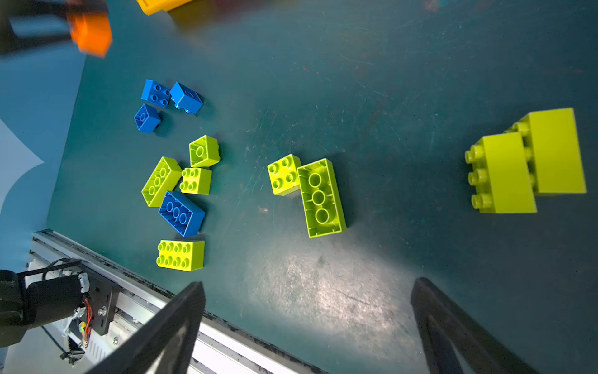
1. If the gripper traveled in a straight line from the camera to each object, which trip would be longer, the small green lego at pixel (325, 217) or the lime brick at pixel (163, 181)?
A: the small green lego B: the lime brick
B: the lime brick
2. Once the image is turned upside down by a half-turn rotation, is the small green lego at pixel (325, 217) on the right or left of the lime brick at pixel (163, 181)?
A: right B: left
B: left
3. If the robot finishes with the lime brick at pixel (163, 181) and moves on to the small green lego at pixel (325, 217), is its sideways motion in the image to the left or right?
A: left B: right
B: right
